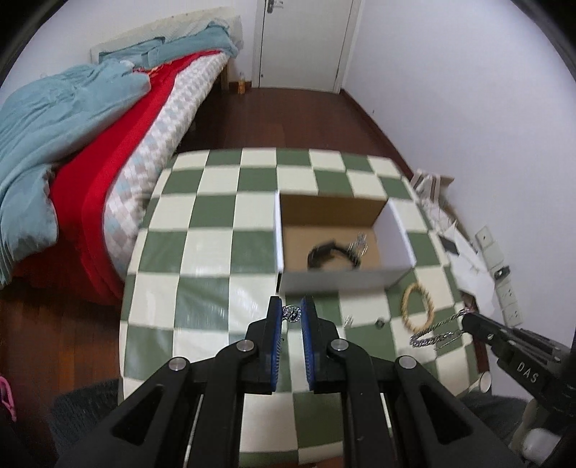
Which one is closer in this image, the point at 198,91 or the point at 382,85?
the point at 198,91

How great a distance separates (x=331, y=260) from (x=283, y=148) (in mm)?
1075

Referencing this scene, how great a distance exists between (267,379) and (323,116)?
1838 millimetres

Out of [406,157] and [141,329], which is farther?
[406,157]

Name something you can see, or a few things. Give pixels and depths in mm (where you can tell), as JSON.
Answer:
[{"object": "open cardboard box", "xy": [342, 277], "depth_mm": 255}, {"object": "checkered table", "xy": [216, 202], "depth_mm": 367}, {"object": "black band", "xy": [326, 254]}, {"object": "small silver pendant", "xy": [292, 313]}]

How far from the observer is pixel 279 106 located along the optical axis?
1.570m

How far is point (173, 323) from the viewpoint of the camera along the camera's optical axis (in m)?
0.250

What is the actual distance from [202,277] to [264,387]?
257 mm

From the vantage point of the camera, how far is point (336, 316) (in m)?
0.283

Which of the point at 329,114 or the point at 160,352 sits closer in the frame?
the point at 160,352

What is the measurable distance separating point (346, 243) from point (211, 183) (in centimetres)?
27.0

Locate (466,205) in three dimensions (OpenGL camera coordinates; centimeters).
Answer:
(80.9, 17.7, -76.2)

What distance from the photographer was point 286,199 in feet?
0.987

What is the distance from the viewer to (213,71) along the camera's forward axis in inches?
36.58

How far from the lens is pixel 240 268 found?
306mm

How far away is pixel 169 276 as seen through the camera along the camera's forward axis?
0.284 metres

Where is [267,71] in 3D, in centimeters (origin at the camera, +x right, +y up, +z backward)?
(-21.6, 170.5, -167.7)

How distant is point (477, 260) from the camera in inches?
25.25
